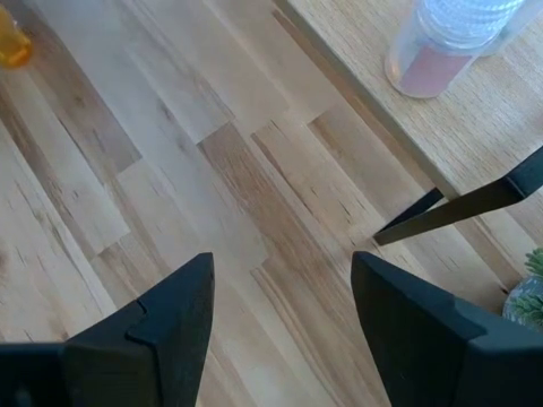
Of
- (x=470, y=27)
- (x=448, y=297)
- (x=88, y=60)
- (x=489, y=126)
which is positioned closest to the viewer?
(x=448, y=297)

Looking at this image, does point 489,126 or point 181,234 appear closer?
point 489,126

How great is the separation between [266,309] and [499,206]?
196 mm

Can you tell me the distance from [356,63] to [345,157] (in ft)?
0.486

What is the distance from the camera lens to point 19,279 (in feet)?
0.968

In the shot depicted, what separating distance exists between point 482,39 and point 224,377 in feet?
0.895

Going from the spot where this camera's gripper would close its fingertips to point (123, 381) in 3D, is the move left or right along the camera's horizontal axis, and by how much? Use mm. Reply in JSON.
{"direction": "left", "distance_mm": 24}

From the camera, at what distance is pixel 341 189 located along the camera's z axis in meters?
0.319

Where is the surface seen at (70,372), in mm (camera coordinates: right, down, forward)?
(-20, 17, 35)

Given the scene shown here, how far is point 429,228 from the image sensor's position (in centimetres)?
21.1

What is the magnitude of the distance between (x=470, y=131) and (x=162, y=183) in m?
0.235

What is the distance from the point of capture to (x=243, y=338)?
0.961 ft

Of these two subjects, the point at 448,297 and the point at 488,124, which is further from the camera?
the point at 488,124

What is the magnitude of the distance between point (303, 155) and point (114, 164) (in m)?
0.166

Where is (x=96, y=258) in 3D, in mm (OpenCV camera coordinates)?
(-147, 46, 301)

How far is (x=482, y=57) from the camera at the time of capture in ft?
0.597

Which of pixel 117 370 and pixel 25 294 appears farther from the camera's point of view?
pixel 25 294

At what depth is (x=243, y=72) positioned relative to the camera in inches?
13.28

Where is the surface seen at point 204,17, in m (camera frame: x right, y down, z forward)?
(-0.065, -0.178, 0.348)

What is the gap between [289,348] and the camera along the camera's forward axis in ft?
0.960

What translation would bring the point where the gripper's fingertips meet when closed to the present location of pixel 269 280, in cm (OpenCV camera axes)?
(-0.7, 4.5, 19.3)

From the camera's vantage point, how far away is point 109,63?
1.103ft

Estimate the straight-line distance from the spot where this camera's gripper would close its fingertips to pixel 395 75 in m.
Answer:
0.112

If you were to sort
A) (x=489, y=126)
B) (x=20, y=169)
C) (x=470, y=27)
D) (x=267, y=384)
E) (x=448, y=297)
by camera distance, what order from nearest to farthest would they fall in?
(x=448, y=297)
(x=470, y=27)
(x=489, y=126)
(x=267, y=384)
(x=20, y=169)

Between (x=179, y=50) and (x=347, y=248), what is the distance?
0.778 feet

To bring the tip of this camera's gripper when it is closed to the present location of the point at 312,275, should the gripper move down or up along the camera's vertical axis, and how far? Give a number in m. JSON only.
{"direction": "down", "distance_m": 0.040}

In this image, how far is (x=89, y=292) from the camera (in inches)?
11.63
